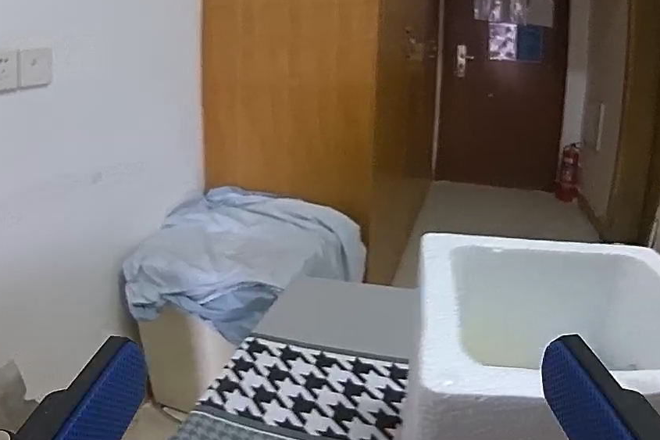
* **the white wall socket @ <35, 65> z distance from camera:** 85.6 cm.
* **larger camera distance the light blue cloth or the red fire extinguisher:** The red fire extinguisher.
